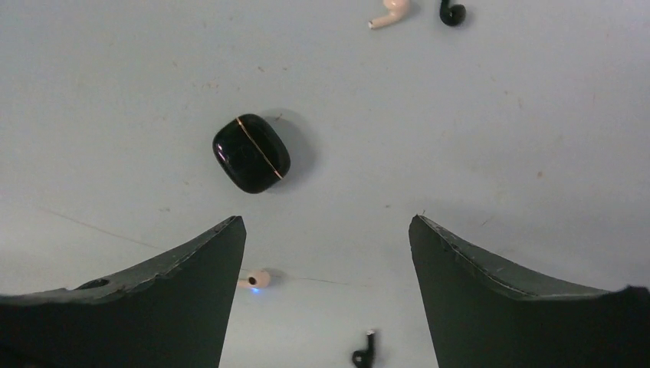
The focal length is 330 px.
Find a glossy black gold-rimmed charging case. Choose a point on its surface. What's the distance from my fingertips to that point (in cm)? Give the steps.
Where the fingertips would meet: at (326, 223), depth ≈ 14.9 cm
Glossy black gold-rimmed charging case: at (249, 149), depth ≈ 22.4 cm
Ahead = object depth − fingertip depth = 22.4 − 14.9 = 7.5 cm
Right of the fingertips ≈ -5.3 cm
Down from the fingertips ≈ -4.2 cm
Distance = √(ahead² + right² + down²) = √(7.5² + (-5.3)² + (-4.2)²) = 10.1 cm
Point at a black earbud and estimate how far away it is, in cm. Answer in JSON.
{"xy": [450, 17], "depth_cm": 24.0}
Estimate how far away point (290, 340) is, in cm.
26.1
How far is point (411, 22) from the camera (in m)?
0.25
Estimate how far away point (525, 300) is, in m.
0.06
